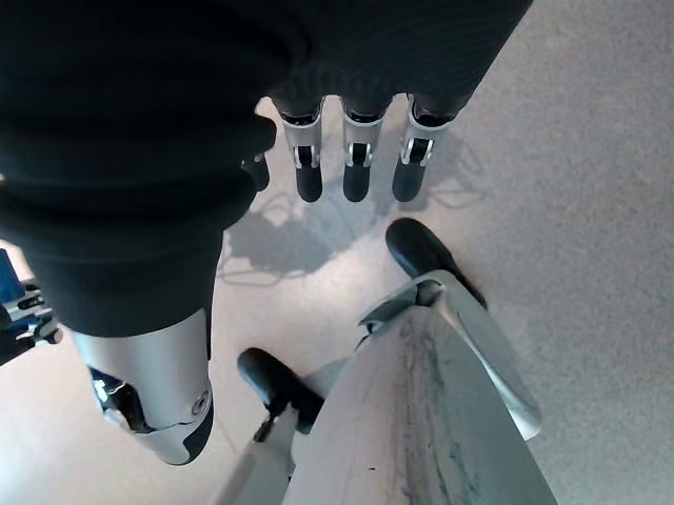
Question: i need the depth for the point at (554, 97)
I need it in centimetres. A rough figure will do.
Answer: approx. 46cm

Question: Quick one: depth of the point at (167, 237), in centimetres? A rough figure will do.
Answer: approx. 7cm

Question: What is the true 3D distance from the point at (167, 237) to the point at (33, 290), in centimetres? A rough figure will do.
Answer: approx. 46cm

